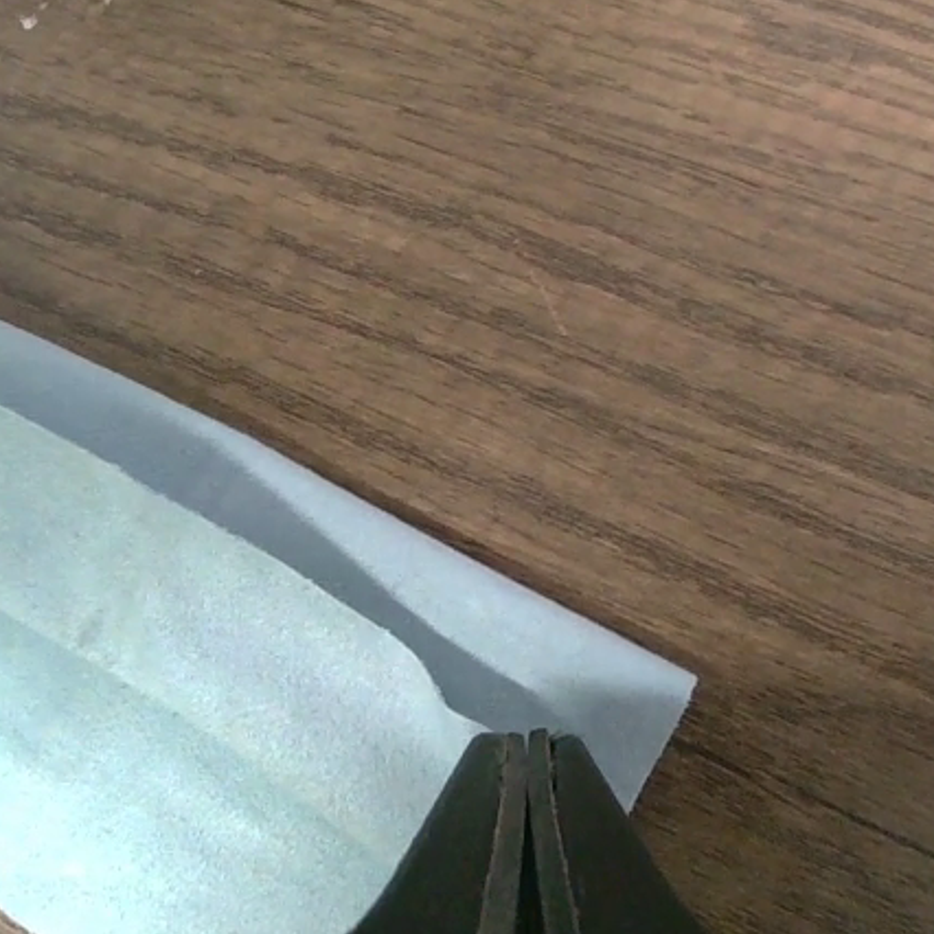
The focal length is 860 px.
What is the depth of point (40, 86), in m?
0.15
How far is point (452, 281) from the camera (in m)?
0.14
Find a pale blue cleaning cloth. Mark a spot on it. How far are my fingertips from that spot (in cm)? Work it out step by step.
Where the fingertips would meet: pixel (525, 786), depth ~ 9.5 cm
Pale blue cleaning cloth: pixel (167, 691), depth ~ 11.6 cm
Ahead = object depth - fingertip depth = 11.6 - 9.5 = 2.1 cm
Right of the fingertips ~ -4.8 cm
Down from the fingertips ~ -0.5 cm
Total distance = sqrt(ahead**2 + right**2 + down**2) = sqrt(2.1**2 + (-4.8)**2 + (-0.5)**2) = 5.3 cm
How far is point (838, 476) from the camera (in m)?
0.12
